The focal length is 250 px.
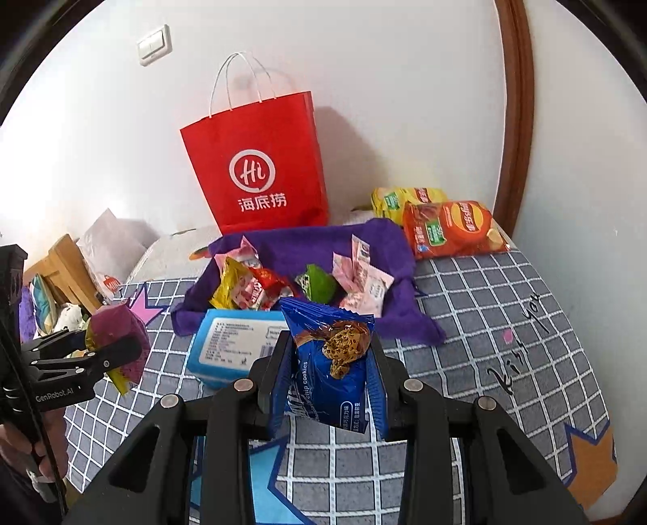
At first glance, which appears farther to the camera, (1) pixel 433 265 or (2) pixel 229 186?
(2) pixel 229 186

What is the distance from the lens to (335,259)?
353mm

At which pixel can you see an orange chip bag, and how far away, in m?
(453, 230), 0.381 m

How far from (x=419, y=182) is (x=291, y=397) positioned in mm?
561

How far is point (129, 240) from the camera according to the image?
53.0 centimetres

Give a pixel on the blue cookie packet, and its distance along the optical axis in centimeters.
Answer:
[330, 364], 10.5 centimeters

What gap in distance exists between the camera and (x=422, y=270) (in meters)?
0.38

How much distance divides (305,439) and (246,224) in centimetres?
39.9

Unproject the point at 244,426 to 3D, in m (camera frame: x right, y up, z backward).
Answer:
(-0.025, -0.045, -0.062)

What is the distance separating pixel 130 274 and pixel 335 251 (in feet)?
1.75

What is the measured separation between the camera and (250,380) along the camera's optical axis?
0.260ft

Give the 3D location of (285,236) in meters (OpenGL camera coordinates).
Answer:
(-0.081, 0.072, -0.455)

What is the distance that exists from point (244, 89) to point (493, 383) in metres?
0.65

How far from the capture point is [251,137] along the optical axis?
1.137 feet

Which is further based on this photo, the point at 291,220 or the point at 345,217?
the point at 345,217

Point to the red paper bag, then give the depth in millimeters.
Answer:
(259, 170), 389 millimeters

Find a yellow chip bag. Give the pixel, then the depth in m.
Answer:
[400,200], 0.458 m

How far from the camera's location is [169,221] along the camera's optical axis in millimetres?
584

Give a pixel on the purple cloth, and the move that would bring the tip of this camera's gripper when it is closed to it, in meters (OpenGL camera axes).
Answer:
(307, 246), offset (-0.039, 0.088, -0.320)

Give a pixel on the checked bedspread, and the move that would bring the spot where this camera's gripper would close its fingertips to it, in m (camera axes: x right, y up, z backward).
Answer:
(485, 307), offset (0.227, -0.011, -0.180)

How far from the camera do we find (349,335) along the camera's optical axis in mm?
109

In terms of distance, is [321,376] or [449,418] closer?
[449,418]

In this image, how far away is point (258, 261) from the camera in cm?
40.8
